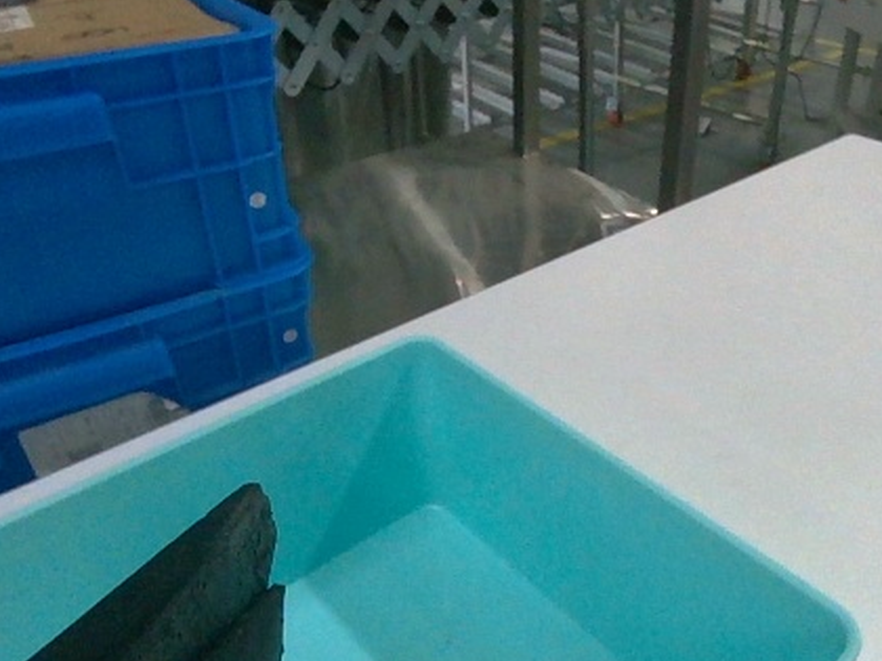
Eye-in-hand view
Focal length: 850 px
Depth reading at the blue box at (555, 452)? Use a full sentence. The image puts the blue box at (555, 452) at a depth of 34.5 centimetres.
How far must I translate sideways so my jaws align with the blue box at (555, 452)? Use a full sentence. Taken left-right from the claw, the blue box at (555, 452) is located 0.7 centimetres to the left.
